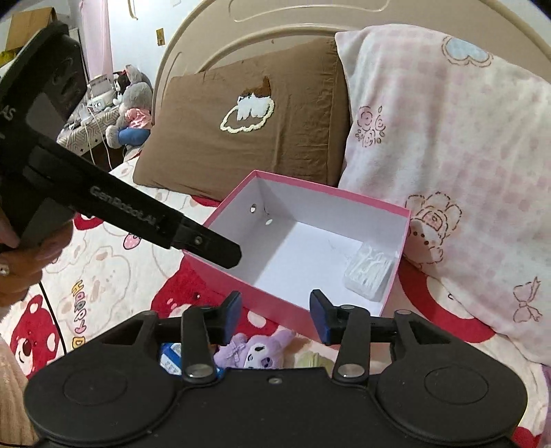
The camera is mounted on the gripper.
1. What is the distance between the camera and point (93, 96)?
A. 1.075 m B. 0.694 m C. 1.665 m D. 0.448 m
A
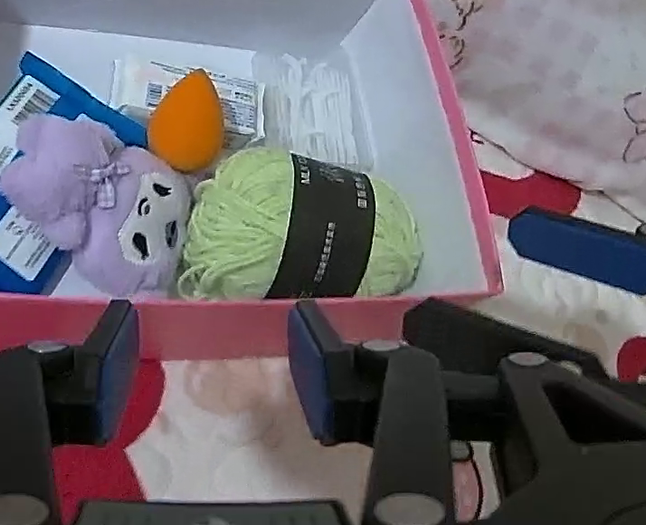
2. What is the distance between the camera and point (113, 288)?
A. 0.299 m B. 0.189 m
A
